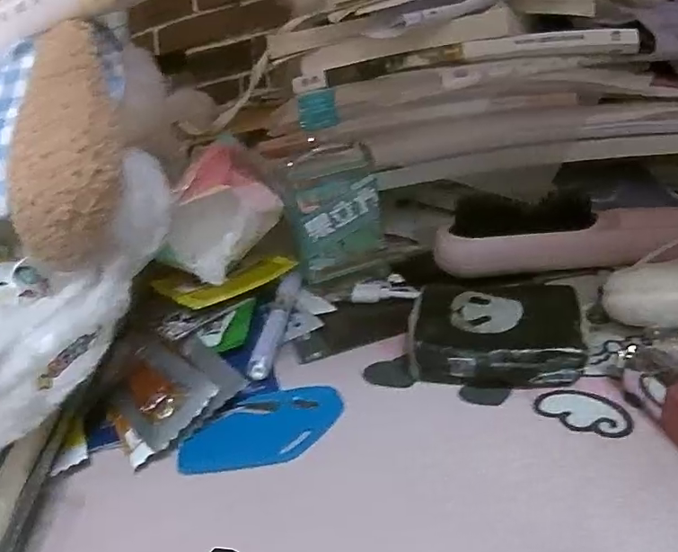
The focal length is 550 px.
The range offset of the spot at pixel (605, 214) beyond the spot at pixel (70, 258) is 11 centimeters.
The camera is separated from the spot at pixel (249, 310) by 30 centimeters.
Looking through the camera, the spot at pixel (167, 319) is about 30 centimeters away.
